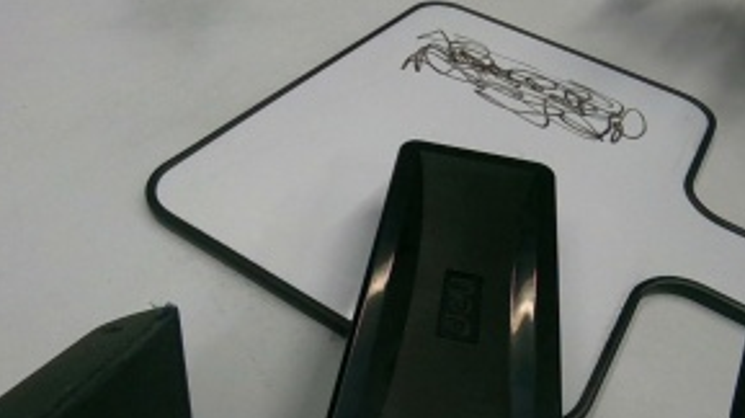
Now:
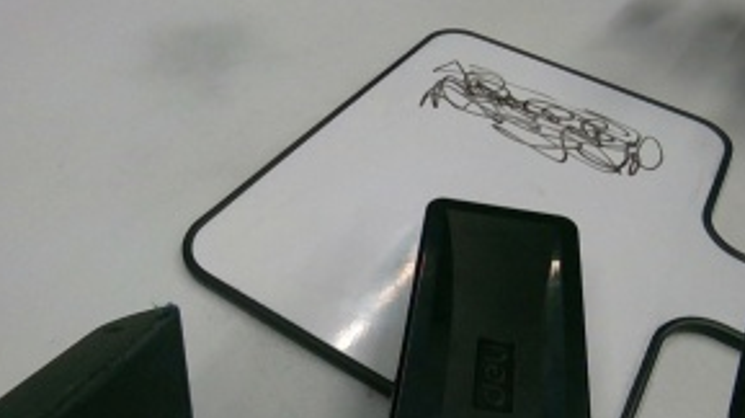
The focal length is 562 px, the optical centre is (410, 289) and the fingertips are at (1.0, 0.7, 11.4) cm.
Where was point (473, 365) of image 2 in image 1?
[438, 296]
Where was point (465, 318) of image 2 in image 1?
[433, 251]
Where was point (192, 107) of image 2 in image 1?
[167, 59]
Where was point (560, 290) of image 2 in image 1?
[534, 230]
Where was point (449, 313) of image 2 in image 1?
[417, 246]
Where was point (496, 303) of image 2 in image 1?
[466, 238]
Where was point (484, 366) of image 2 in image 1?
[451, 298]
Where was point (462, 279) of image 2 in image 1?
[432, 215]
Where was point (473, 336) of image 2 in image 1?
[440, 268]
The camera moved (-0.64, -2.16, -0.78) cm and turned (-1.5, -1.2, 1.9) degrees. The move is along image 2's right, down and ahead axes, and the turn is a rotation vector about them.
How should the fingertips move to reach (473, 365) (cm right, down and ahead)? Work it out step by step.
Same point in image 1: (438, 296)
Lens distortion: small
Without the rotation = (438, 296) rotated by (1.5, 1.2, -1.9) degrees = (450, 280)
Disparity in y = 280 − 365 = -85 px
Pixels from centre = 280 − 289 = -9 px
Depth = (focal length × move down − pixels from centre × move ahead) / disparity = (562 × (-2.16) − (-9) × (-0.78)) / (-85) = (-1213.92 − 7.02) / (-85) = -1220.94 / (-85) = 14.4 cm
Right of the camera = (x − centre x) × depth / focal length = (473 − 410) × 14.4 / 562 = 1.6 cm
Down from the camera = (y − centre y) × depth / focal length = (365 − 289) × 14.4 / 562 = 1.9 cm
From the fingertips = (right, down, depth) − fingertips = (1.6, 1.9, 14.4) − (1.0, 0.7, 11.4) = (0.6, 1.2, 3.0) cm
Between the fingers? no
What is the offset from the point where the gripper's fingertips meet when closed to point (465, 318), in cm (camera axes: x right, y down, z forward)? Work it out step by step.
Same point in image 1: (433, 251)
Lens distortion: small
Without the rotation = (433, 251) rotated by (1.5, 1.2, -1.9) degrees = (443, 235)
Disparity in y = 235 − 318 = -83 px
Pixels from centre = 235 − 289 = -54 px
Depth = (focal length × move down − pixels from centre × move ahead) / disparity = (562 × (-2.16) − (-54) × (-0.78)) / (-83) = (-1213.92 − 42.12) / (-83) = -1256.04 / (-83) = 15.1 cm
Right of the camera = (x − centre x) × depth / focal length = (465 − 410) × 15.1 / 562 = 1.5 cm
Down from the camera = (y − centre y) × depth / focal length = (318 − 289) × 15.1 / 562 = 0.8 cm
From the fingertips = (right, down, depth) − fingertips = (1.5, 0.8, 15.1) − (1.0, 0.7, 11.4) = (0.5, 0.1, 3.7) cm
Between the fingers? no
